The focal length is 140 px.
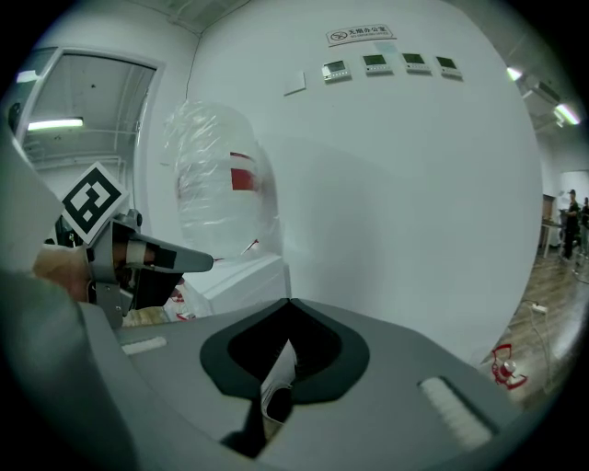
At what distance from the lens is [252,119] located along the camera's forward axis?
0.427m

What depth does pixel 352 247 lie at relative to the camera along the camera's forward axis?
38.0cm

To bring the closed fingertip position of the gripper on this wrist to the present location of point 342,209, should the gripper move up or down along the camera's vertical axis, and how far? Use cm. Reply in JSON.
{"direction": "up", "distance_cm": 12.3}

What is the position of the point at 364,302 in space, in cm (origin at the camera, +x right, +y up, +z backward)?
(22.2, -21.6, -39.2)

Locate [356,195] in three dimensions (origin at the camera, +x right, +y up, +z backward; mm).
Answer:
(164, 105, -347)

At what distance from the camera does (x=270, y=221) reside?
0.476 m

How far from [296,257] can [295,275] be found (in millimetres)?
71

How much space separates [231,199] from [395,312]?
57.7 cm

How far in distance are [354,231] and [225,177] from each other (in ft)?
1.177

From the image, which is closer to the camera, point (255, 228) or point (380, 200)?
point (380, 200)

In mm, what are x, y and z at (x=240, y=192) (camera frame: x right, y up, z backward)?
(-136, 105, -327)

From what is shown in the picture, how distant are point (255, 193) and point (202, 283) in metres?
0.268

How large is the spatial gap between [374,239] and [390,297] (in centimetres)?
19.2

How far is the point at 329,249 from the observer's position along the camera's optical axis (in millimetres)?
412

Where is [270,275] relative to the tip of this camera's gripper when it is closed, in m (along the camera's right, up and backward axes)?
(-0.067, -0.068, -0.291)

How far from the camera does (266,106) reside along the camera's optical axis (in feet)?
1.291

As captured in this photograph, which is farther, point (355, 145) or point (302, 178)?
point (302, 178)

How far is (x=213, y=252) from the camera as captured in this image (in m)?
0.336

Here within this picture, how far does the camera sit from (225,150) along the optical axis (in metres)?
0.284

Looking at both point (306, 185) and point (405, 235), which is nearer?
point (405, 235)

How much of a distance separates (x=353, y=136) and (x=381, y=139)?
0.241 ft

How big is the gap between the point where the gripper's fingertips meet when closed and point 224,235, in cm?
29.0

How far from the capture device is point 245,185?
33.6cm

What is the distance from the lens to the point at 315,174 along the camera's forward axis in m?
0.384

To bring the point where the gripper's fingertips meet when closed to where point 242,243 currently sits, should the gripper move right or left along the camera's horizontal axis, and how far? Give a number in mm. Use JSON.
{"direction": "left", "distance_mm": 141}
